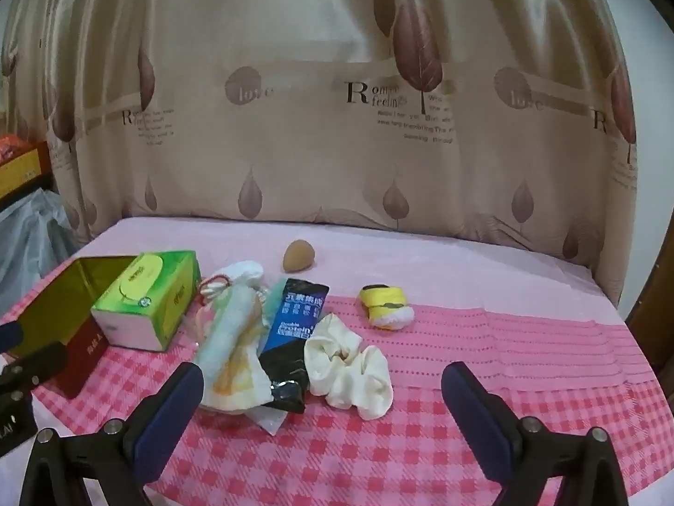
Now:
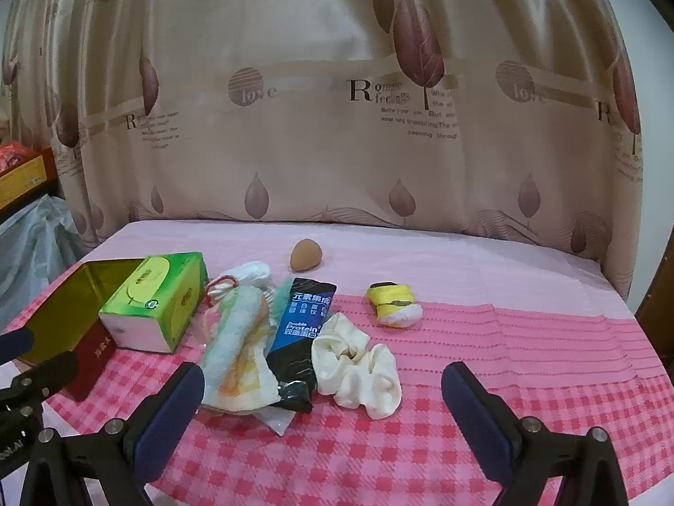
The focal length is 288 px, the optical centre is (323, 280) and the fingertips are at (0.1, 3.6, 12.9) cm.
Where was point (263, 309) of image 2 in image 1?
[256, 308]
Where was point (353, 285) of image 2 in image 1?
[345, 287]
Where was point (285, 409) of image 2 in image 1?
[277, 409]
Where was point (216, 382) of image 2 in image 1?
[210, 381]
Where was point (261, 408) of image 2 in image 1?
[253, 407]
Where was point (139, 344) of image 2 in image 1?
[132, 342]
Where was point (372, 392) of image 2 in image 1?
[364, 393]
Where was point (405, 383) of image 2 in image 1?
[397, 384]
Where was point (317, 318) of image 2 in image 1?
[309, 318]
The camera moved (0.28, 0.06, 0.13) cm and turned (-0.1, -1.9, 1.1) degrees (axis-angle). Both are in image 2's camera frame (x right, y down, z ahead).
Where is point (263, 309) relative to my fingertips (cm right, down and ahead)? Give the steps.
Match in image 1: (256, 308)
Lens distortion: small
With the camera's turn undone = (256, 308) rotated by (0.1, 1.9, -1.1) degrees = (267, 308)
Disparity in x = 267 - 263 = 4 px, too small to triangulate
Estimated depth ≈ 26.2 cm
Right of the camera = (x - centre x) * depth / focal length = (263 - 323) * 26.2 / 288 = -5.5 cm
Down from the camera = (y - centre y) * depth / focal length = (309 - 280) * 26.2 / 288 = 2.6 cm
Offset = (right, down, depth) - fingertips = (-5.5, 2.6, 26.2) - (0.1, 3.6, 12.9) = (-5.6, -1.0, 13.3) cm
Is that point where the fingertips would close? no
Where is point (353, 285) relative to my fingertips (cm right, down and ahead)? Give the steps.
Match in image 1: (345, 287)
Lens distortion: small
With the camera's turn undone = (345, 287) rotated by (0.1, 1.9, -1.1) degrees = (355, 286)
Disparity in x = 355 - 353 = 2 px, too small to triangulate
Estimated depth ≈ 39.1 cm
Right of the camera = (x - centre x) * depth / focal length = (353 - 323) * 39.1 / 288 = 4.1 cm
Down from the camera = (y - centre y) * depth / focal length = (285 - 280) * 39.1 / 288 = 0.7 cm
Offset = (right, down, depth) - fingertips = (4.1, 0.7, 39.1) - (0.1, 3.6, 12.9) = (4.0, -2.9, 26.2) cm
Is that point where the fingertips would close? no
